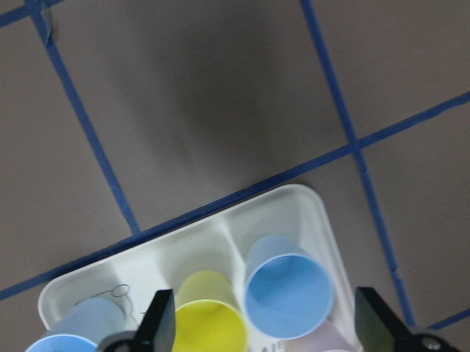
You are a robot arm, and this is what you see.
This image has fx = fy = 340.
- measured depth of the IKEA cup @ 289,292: 32.6 centimetres.
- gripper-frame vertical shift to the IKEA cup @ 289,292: 7.2 centimetres down.
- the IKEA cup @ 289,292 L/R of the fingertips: Right.
